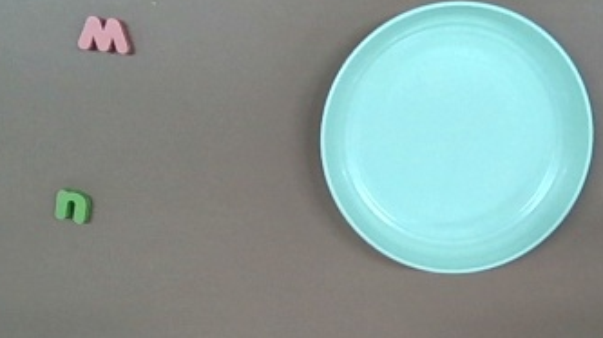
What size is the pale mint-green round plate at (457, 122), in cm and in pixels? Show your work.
Physical size ≈ 19.7 cm
Opposite edges: (456, 2), (456, 272)
Size in the image = 272 - 2 = 270 px
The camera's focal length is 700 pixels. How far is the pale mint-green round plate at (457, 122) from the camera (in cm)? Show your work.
Depth = focal length · physical size / size in the image = 700 · 19.7 / 270 = 51.1 cm
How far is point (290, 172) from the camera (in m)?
0.539
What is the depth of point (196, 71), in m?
0.519
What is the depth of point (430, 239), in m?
0.546
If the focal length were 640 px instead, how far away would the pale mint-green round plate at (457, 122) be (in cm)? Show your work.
Depth = focal length · physical size / size in the image = 640 · 19.7 / 270 = 46.7 cm
